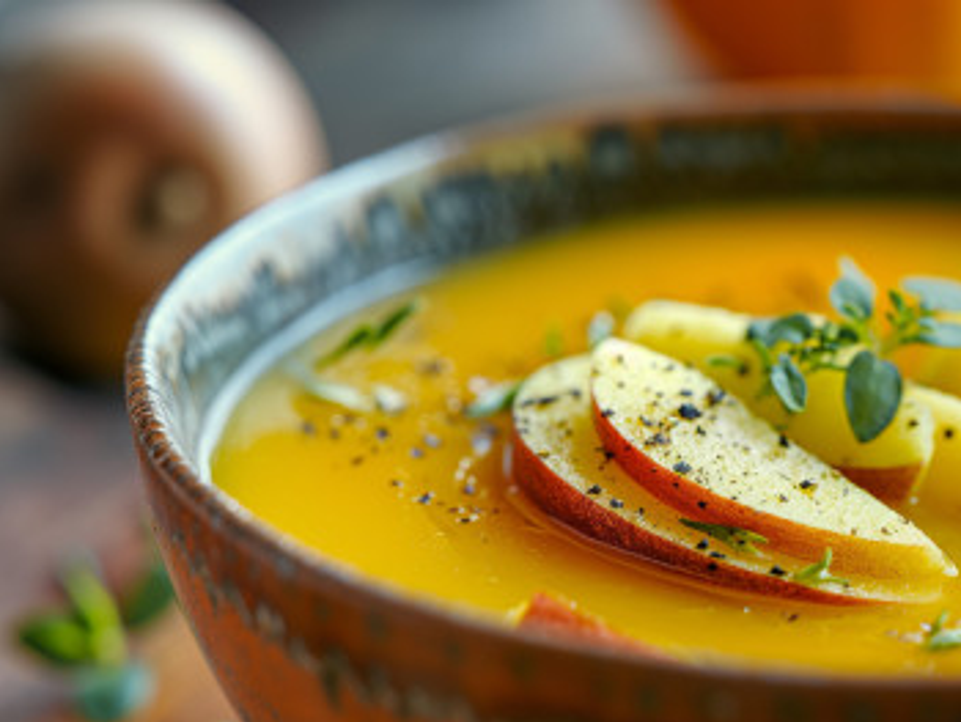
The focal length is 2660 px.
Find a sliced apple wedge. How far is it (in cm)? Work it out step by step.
Position in the image: (643, 514)
Opposite edges: (517, 426), (907, 602)
Span in pixels = √((907 - 517)² + (602 - 426)²) = 428 px
True span ≈ 4.8 cm
Depth = focal length · true span / span in pixels = 2660 · 4.8 / 428 = 29.8 cm
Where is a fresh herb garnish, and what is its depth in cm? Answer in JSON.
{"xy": [858, 344], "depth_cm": 30.8}
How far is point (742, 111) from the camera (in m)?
0.39
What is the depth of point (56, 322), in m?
0.46
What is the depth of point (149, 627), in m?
0.36
